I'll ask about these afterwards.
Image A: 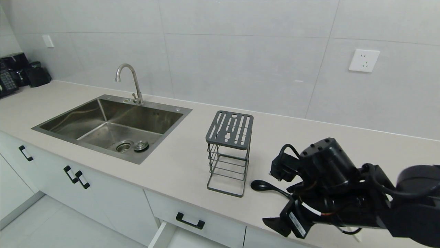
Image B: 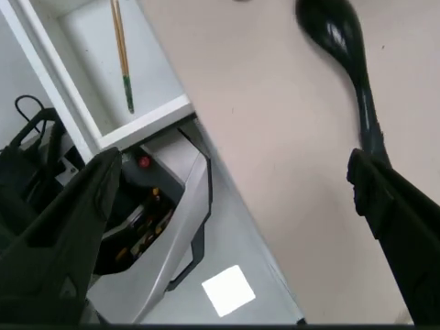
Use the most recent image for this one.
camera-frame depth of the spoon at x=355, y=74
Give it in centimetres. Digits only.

20.0

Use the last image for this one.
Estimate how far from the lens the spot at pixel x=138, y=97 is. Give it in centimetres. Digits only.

66.5

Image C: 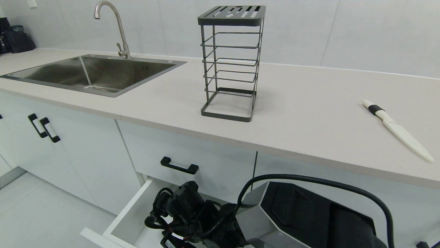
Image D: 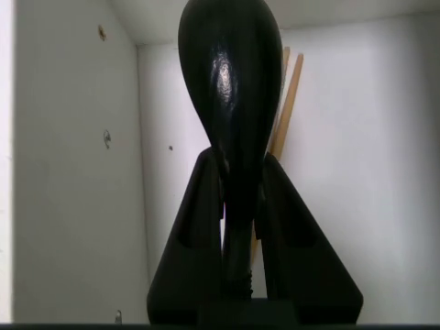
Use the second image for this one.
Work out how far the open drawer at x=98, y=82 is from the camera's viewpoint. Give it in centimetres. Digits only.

66.5

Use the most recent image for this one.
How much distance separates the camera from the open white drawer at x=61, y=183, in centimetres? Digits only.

11.9

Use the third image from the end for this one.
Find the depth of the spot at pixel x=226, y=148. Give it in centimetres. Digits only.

21.8

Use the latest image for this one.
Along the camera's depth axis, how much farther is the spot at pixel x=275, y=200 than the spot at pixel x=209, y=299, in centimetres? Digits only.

2.6

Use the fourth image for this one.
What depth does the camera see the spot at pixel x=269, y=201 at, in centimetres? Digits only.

9.0

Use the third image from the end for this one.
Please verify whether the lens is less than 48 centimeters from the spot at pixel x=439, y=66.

yes

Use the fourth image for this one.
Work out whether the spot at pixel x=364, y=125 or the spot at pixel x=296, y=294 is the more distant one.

spot at pixel x=364, y=125

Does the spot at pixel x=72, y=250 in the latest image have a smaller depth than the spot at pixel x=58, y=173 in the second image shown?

yes

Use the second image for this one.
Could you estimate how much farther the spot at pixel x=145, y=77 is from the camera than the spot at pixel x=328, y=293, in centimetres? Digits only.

41.2

